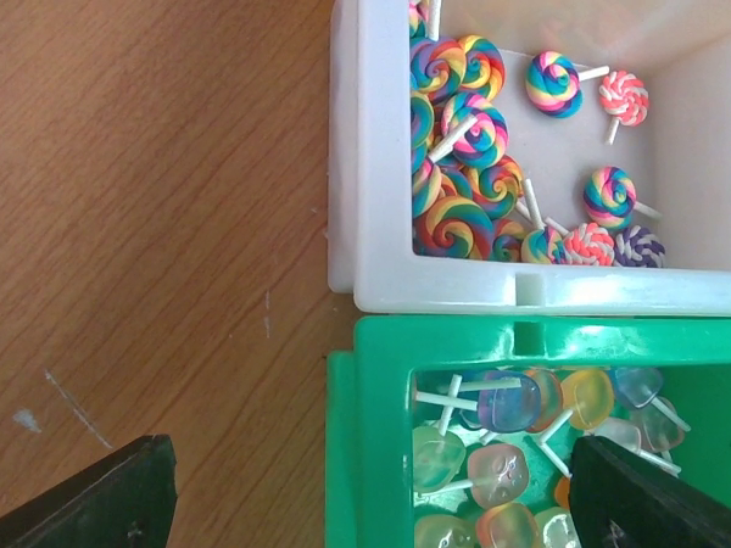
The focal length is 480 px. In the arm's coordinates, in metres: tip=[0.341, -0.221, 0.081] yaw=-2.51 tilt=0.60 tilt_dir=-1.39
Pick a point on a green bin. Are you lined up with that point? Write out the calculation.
Green bin: at (375, 414)
Spot straight below the gripper: (374, 466)
Gap right in the picture ≈ -0.003 m
Gap up in the picture ≈ 0.011 m
Picture right, in the arm's axes = (cos(yaw), sin(yaw)) = (cos(-2.51), sin(-2.51)) = (-0.807, -0.590)
Picture up, in the arm's axes = (-sin(yaw), cos(yaw)) = (0.590, -0.807)
Move = gap right × picture right + gap up × picture up = -0.003 × (-0.807, -0.590) + 0.011 × (0.590, -0.807) = (0.009, -0.007) m
Goal = tip + move = (0.341, -0.221) + (0.009, -0.007) = (0.350, -0.228) m
Length of the move = √(0.009² + (-0.007)²) = 0.011 m
Lined up (within 0.02 m)? 0.011 < 0.02, so yes
